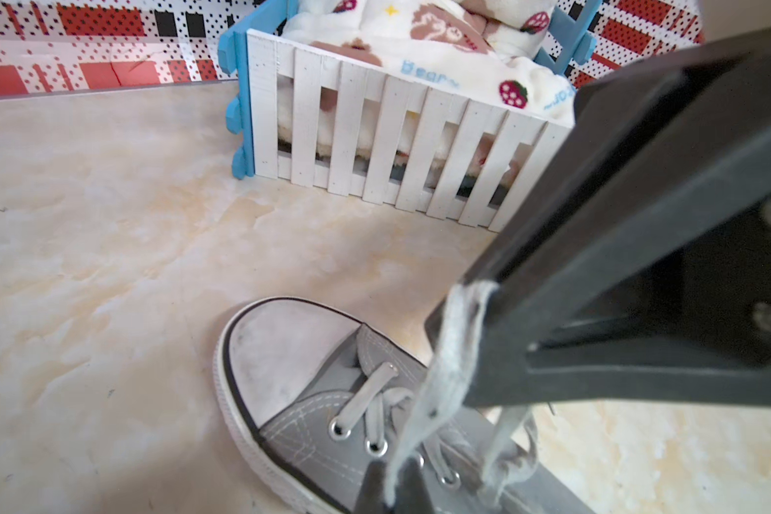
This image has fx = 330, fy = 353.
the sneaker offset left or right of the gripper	left: 3.2 cm
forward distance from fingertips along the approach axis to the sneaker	5.2 cm
